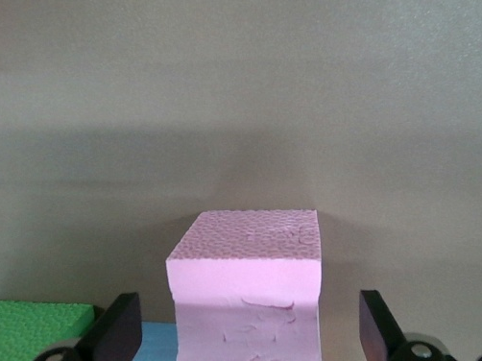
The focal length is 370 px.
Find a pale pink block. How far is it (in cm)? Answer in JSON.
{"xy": [249, 306], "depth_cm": 13.0}
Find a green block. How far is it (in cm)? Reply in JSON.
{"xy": [23, 329], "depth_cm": 18.8}
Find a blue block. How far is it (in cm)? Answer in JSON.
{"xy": [149, 358], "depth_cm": 18.2}
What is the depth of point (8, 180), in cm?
19.8
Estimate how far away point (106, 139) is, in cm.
19.0
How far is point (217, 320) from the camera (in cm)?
13.2
